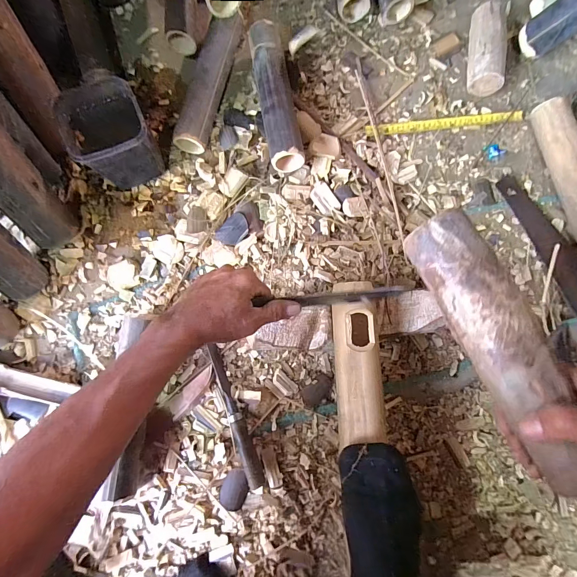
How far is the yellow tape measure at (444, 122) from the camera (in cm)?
61.7
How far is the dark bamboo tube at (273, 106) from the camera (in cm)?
58.2
